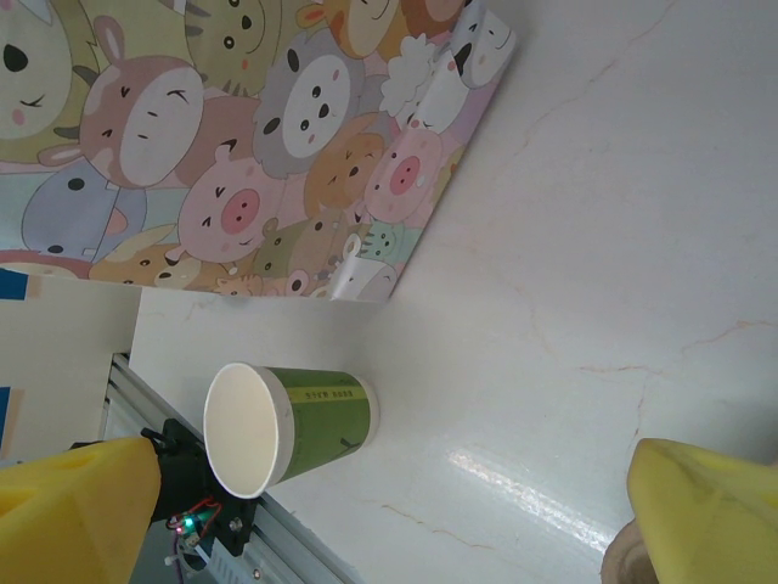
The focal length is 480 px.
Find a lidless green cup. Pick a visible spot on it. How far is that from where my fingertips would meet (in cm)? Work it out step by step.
Where the fingertips would meet: pixel (393, 463), depth ≈ 9.4 cm
Lidless green cup: pixel (276, 425), depth ≈ 29.0 cm
Ahead = object depth - fingertip depth = 29.0 - 9.4 = 19.6 cm
Right of the fingertips ≈ -6.8 cm
Down from the fingertips ≈ 4.7 cm
Distance = sqrt(ahead^2 + right^2 + down^2) = sqrt(19.6^2 + (-6.8)^2 + 4.7^2) = 21.3 cm
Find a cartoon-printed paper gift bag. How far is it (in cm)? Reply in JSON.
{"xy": [223, 146], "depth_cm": 21.6}
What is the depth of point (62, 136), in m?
0.172
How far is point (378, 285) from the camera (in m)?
0.363
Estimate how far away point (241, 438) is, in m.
0.316
